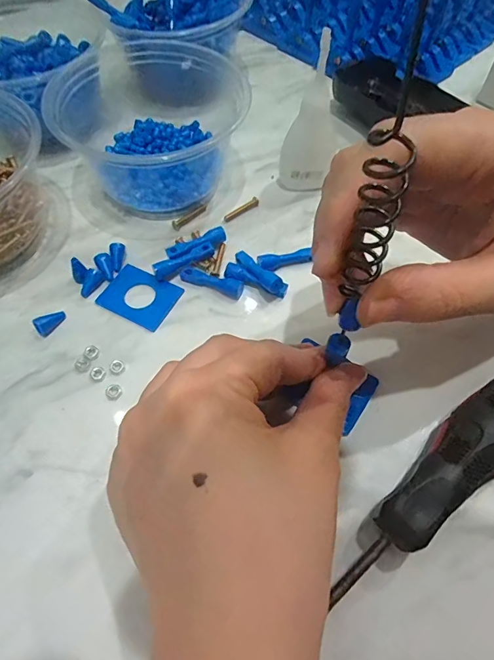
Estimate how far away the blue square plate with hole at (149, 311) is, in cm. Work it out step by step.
Edges: (109, 283), (169, 313)
Physical size ≈ 3.8 cm
Size in pixels = √((169 - 109)² + (313 - 283)²) = 67 px
Focal length ≈ 420 px
Depth = focal length · physical size / size in pixels = 420 · 3.8 / 67 = 23.8 cm
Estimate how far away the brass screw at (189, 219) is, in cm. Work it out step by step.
Edges: (172, 228), (206, 204)
Physical size ≈ 2.7 cm
Size in pixels = √((206 - 172)² + (228 - 204)²) = 42 px
Depth = focal length · physical size / size in pixels = 420 · 2.7 / 42 = 27.0 cm
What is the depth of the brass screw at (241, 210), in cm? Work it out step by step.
Edges: (224, 222), (258, 199)
Physical size ≈ 2.7 cm
Size in pixels = √((258 - 224)² + (222 - 199)²) = 41 px
Depth = focal length · physical size / size in pixels = 420 · 2.7 / 41 = 27.7 cm
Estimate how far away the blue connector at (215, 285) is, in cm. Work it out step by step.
Edges: (182, 271), (242, 292)
Physical size ≈ 3.7 cm
Size in pixels = √((242 - 182)² + (292 - 271)²) = 64 px
Depth = focal length · physical size / size in pixels = 420 · 3.7 / 64 = 24.3 cm
